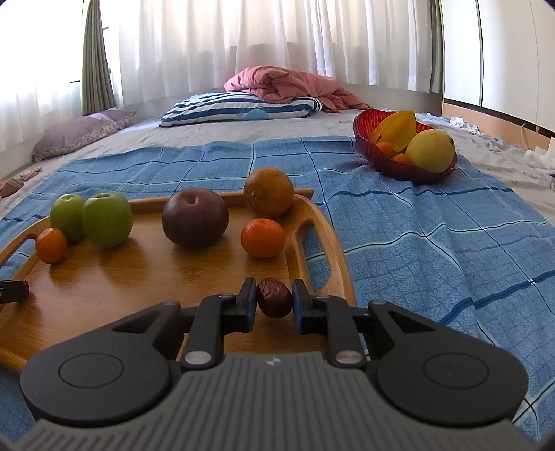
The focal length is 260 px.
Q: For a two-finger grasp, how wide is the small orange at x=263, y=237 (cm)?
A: ~3.7 centimeters
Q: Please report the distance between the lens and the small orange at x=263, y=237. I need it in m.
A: ~0.209 meters
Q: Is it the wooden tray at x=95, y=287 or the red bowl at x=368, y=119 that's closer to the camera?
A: The wooden tray
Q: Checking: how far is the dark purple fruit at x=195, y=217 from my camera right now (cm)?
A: ~21.7 centimeters
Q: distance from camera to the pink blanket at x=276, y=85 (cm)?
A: ~97.2 centimeters
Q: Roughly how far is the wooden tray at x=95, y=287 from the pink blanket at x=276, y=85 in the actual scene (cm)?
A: ~101.5 centimeters
